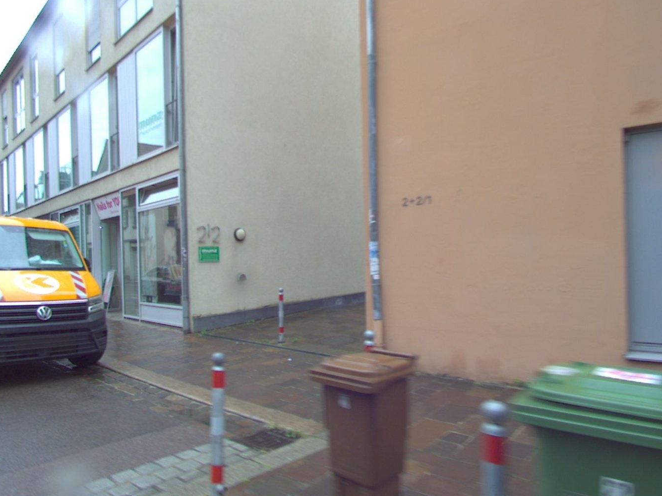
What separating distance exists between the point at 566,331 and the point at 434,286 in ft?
4.96

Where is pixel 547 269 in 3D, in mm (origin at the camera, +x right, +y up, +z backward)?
(2324, -226, -5559)

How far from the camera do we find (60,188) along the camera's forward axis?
52.4 ft

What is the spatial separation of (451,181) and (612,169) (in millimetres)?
1633

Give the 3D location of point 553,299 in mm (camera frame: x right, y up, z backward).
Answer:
(2367, -534, -5493)

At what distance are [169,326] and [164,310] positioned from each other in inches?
15.3

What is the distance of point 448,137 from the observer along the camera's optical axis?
20.2 feet

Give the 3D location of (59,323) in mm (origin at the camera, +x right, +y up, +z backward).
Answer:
(-3598, -967, -6268)

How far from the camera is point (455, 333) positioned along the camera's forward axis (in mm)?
6079

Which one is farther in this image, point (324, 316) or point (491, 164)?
point (324, 316)

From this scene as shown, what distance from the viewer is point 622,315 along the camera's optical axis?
5.16 meters

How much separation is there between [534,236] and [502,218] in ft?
1.29

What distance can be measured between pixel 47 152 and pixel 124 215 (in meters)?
7.46

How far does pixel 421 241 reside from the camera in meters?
6.36

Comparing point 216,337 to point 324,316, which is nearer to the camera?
point 216,337

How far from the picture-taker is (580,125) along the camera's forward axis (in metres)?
5.40

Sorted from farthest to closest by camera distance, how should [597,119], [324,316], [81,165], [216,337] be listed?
[81,165] > [324,316] > [216,337] > [597,119]

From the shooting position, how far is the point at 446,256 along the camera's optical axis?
243 inches

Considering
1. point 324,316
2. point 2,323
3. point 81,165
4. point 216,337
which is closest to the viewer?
point 2,323

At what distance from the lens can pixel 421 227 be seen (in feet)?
20.8

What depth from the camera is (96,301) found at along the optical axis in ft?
22.5

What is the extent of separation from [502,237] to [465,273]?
0.58 m

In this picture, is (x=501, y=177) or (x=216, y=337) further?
(x=216, y=337)
